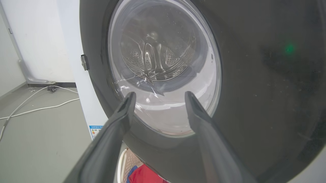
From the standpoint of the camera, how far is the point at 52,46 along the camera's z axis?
88.0cm

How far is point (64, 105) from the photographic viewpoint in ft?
2.84

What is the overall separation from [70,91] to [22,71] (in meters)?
0.38

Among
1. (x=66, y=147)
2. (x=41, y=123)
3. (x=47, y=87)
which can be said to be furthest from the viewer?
(x=47, y=87)

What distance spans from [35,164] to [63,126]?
22.9cm

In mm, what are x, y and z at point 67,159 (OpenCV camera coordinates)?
(-428, 325, 549)

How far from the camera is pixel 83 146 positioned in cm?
60.9

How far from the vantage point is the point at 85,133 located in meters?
0.68

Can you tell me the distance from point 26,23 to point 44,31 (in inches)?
4.64

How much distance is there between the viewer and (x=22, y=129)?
66.4 centimetres

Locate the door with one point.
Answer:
(254,76)

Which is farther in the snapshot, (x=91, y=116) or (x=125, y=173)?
(x=91, y=116)

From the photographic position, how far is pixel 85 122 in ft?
2.45

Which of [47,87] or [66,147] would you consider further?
[47,87]

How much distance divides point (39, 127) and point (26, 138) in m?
0.08

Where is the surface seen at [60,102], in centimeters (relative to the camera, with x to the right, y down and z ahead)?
(-74.1, 10.5, 89.3)

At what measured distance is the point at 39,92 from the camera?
38.58 inches

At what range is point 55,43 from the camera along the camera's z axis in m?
0.87
